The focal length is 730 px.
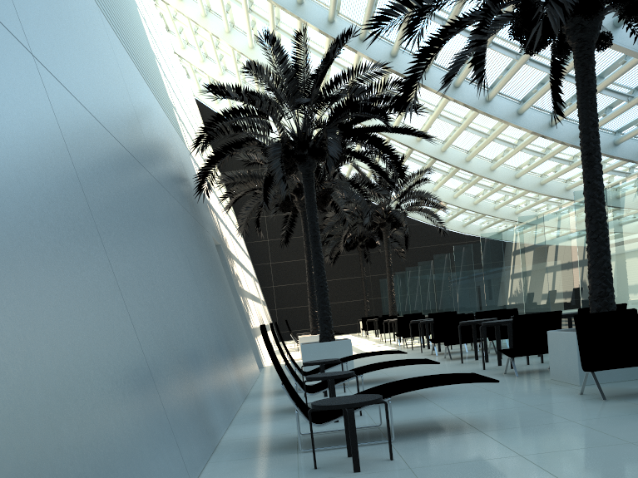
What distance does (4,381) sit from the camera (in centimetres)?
275

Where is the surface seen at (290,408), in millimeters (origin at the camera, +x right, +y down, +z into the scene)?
(-376, 2207, 9361)

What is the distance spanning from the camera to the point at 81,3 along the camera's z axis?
9128 millimetres

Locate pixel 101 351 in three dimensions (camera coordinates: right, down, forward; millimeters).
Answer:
(-1281, 649, 4224)

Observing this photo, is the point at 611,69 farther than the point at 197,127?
No

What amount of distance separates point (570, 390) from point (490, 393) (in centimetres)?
95

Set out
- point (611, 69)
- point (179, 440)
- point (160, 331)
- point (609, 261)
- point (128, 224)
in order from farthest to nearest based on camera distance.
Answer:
point (611, 69)
point (609, 261)
point (128, 224)
point (160, 331)
point (179, 440)

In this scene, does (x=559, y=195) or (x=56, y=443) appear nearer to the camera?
(x=56, y=443)

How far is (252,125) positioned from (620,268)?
7031mm

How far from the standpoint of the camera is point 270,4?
22715 mm

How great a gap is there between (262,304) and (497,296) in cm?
1851

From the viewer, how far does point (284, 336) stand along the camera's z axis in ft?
128

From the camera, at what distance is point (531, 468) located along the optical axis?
15.4ft

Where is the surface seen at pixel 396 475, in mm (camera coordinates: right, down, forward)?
(546, 1639, 4879)

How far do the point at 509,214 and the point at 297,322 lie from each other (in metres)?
12.5

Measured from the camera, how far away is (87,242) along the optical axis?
4950 mm

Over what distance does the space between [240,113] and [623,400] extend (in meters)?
9.86

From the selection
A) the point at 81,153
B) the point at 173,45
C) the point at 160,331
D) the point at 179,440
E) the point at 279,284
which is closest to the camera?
the point at 179,440

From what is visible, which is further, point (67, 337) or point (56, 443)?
point (67, 337)

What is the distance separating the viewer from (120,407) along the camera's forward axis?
4.14 meters

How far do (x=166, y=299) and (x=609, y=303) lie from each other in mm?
5442

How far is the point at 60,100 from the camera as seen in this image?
19.2 feet

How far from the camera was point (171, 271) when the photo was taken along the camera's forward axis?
27.4 feet
